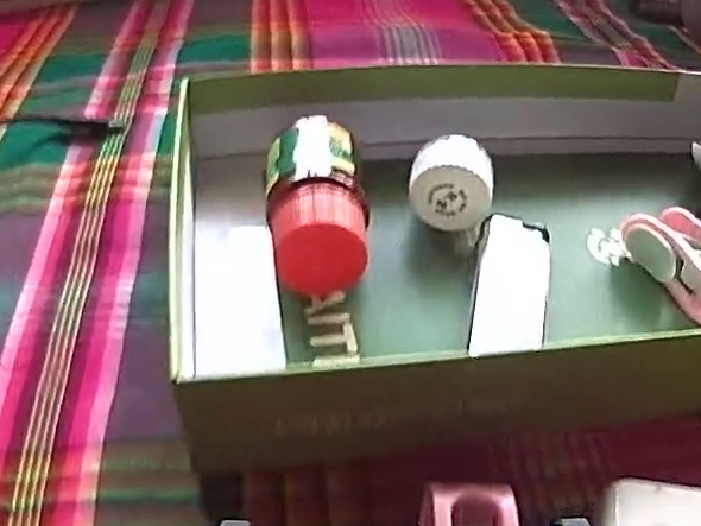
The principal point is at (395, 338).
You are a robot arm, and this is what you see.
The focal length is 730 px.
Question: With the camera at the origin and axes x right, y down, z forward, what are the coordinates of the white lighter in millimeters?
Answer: (31, -14, 207)

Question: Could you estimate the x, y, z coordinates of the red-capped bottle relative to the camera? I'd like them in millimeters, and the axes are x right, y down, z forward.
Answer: (-22, -37, 198)

